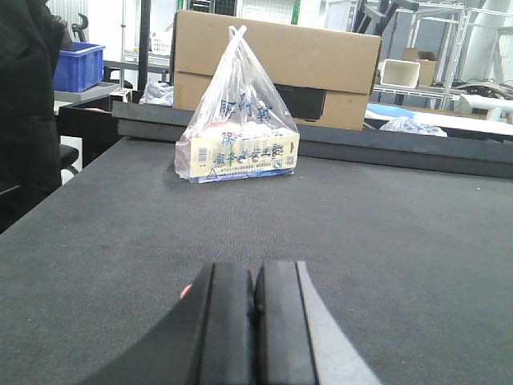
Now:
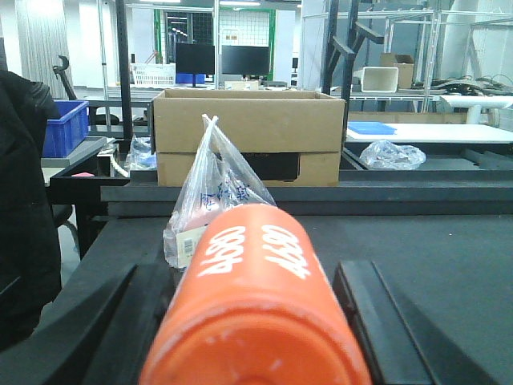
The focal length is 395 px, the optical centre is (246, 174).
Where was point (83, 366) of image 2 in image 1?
on the gripper
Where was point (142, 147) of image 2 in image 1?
[156, 93]
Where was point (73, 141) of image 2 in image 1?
[86, 81]
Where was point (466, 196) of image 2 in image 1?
[496, 157]
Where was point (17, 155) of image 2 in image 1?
[28, 60]
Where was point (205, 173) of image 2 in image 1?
[228, 79]
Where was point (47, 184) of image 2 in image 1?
[56, 113]
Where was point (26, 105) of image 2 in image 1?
[43, 17]
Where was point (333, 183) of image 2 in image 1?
[357, 128]
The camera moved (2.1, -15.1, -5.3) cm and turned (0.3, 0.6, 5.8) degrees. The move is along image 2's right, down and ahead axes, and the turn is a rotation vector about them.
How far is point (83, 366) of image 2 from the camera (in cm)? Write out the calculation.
In image 1: it moves with the camera, so can't triangulate
Estimated depth ≈ 6.9 cm
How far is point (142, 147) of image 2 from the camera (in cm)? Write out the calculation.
In image 1: (156, 93)
Lens distortion: small
Without the rotation = (156, 93) rotated by (-0.3, -0.6, -5.8) degrees = (144, 105)
Disparity in y = 105 - 147 = -42 px
Pixels from centre = 105 - 174 = -69 px
Depth = (focal length · move down - pixels from centre · move ahead) / disparity = (395 · (-15.1) - (-69) · (-5.3)) / (-42) = (-5964.5 - 365.7) / (-42) = -6330.2 / (-42) = 150.7 cm
